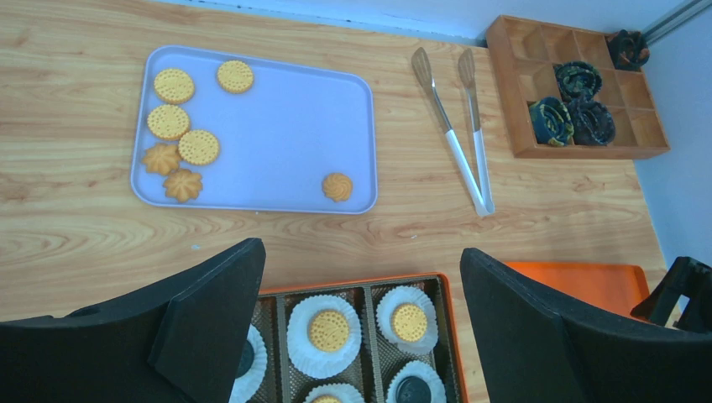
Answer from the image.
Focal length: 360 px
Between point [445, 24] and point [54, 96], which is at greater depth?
Point [445, 24].
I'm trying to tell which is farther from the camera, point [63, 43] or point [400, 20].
Point [400, 20].
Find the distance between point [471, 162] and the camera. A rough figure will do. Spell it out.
Six hundred millimetres.
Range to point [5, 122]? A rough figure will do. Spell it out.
Four hundred two millimetres.
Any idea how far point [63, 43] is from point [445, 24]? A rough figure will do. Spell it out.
Five hundred seventy-five millimetres.
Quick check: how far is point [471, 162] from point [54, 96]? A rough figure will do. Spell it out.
Five hundred seventy-five millimetres.
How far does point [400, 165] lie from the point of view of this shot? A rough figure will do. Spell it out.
Five hundred fifty-three millimetres.
